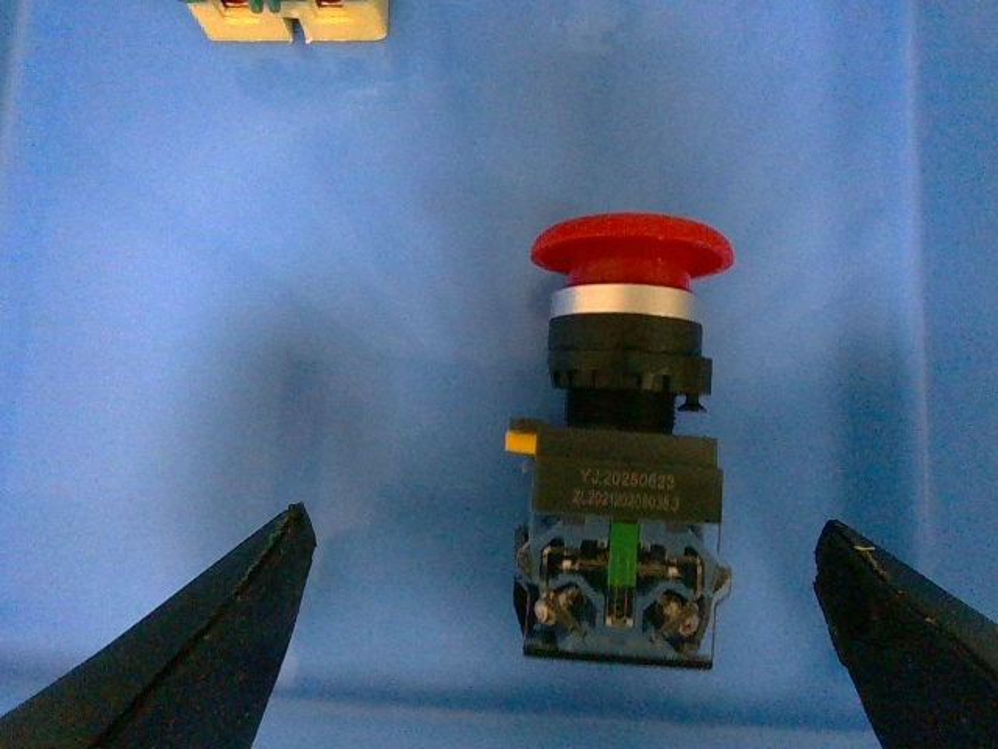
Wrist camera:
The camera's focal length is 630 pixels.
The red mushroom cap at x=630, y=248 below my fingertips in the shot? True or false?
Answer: false
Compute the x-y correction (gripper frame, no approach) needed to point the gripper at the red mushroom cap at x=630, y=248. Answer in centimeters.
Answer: right by 1.3; up by 3.7
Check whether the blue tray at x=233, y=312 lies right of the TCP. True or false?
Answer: false
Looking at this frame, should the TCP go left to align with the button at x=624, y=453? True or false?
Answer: false
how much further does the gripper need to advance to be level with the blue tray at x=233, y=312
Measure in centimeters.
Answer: 5.1
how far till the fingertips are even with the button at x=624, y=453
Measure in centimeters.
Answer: 0.5
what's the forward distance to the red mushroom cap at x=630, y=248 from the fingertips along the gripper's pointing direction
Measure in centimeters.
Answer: 2.4
